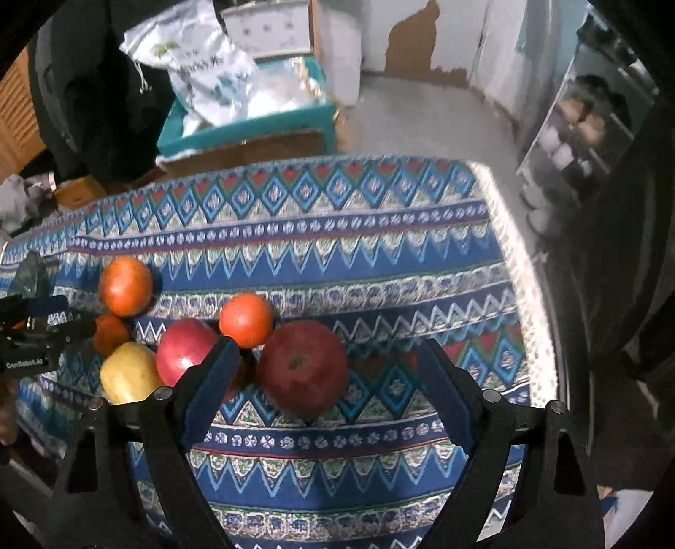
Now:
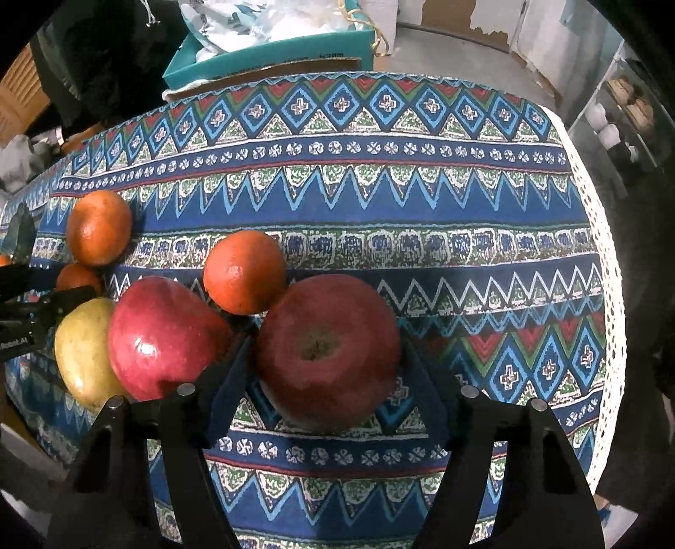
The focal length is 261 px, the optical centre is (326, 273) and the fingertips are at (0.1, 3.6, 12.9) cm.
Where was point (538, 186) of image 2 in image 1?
[458, 237]
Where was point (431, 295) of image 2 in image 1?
[372, 327]
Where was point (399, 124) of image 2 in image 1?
[348, 204]
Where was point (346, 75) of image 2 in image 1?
[308, 164]
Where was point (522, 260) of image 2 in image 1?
[442, 296]
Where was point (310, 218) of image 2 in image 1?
[287, 281]
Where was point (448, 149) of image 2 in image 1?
[385, 219]
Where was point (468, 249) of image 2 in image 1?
[398, 293]
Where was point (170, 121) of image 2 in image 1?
[174, 199]
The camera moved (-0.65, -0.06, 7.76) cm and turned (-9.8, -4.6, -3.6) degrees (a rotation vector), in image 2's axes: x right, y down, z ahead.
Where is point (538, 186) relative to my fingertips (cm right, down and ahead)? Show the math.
Same point in image 1: (458, 237)
Lens distortion: too large to triangulate
Depth ~ 14.2 cm
Right of the camera ~ 16.3 cm
Down from the camera ~ -6.6 cm
Offset = (right, down, depth) - fingertips = (16.3, -6.6, 14.2) - (0.1, 3.6, 12.9) = (16.2, -10.2, 1.3) cm
Is that point where the fingertips would close? no
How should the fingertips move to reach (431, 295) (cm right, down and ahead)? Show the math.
Same point in image 1: (372, 327)
Lens distortion: too large to triangulate
Depth ~ 14.4 cm
Right of the camera ~ 6.1 cm
Down from the camera ~ 1.3 cm
Offset = (right, down, depth) - fingertips = (6.1, 1.3, 14.4) - (0.1, 3.6, 12.9) = (6.0, -2.3, 1.5) cm
Is that point where the fingertips would close? no
